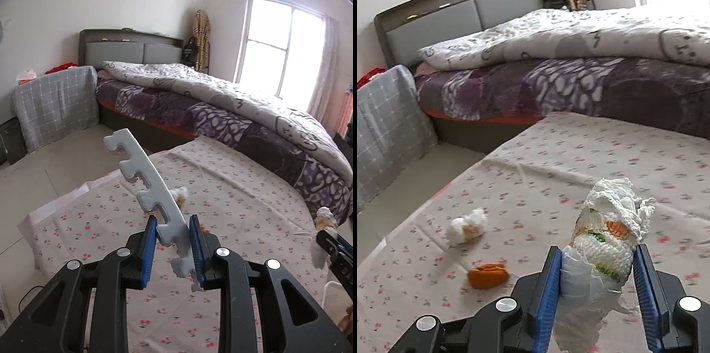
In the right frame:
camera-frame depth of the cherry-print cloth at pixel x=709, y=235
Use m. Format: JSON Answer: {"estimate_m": 0.258}
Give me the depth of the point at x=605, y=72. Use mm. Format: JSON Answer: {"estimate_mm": 556}
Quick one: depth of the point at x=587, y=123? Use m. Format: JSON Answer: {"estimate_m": 0.544}
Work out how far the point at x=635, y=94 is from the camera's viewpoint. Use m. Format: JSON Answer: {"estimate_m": 0.492}
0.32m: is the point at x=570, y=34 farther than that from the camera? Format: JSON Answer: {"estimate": true}
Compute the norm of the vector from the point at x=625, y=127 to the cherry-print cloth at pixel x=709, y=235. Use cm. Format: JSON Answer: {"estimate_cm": 28.2}
